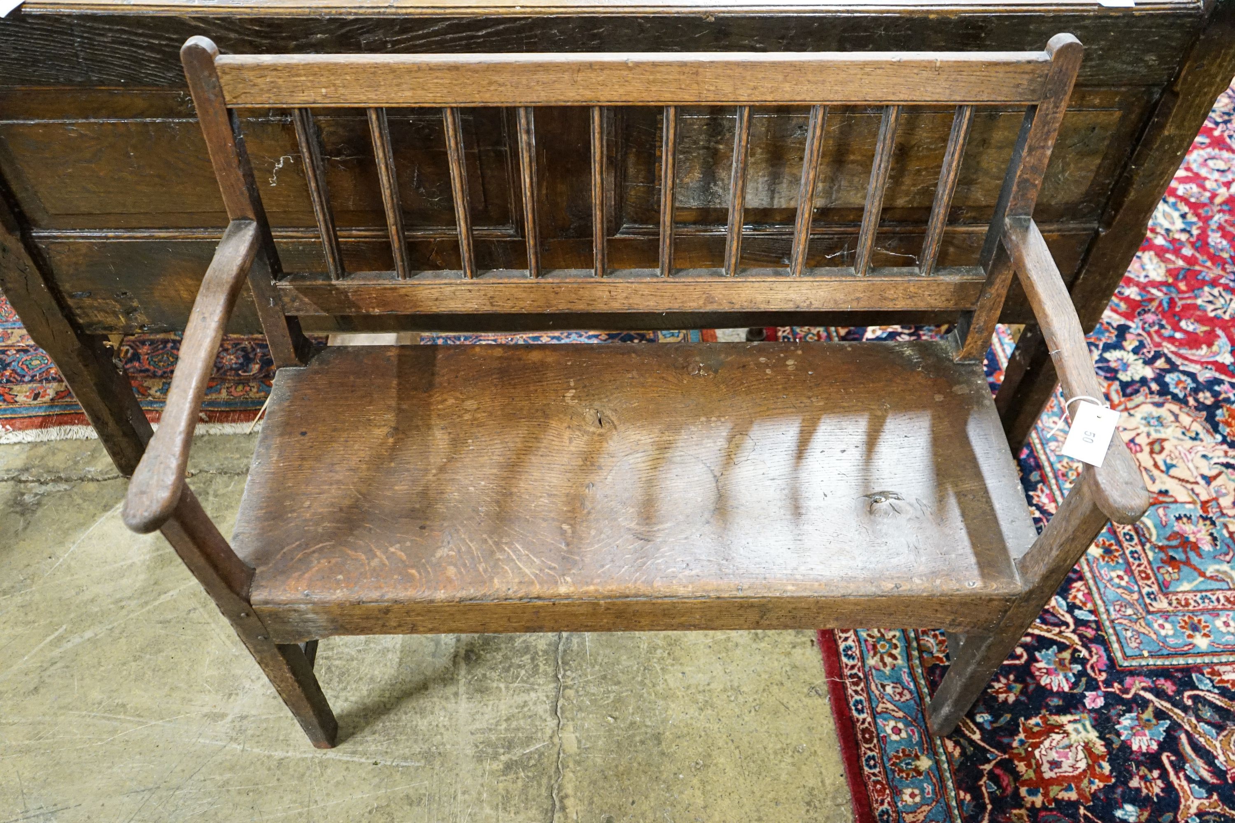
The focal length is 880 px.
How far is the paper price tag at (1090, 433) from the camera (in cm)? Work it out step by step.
Edges: (1100, 405), (1080, 460)
Actual size ≈ 8.1 cm
Size in the image = sqrt((1100 - 1080)^2 + (460 - 405)^2) = 59 px
Depth = focal length * actual size / size in the image = 880 * 8.1 / 59 = 120.8 cm
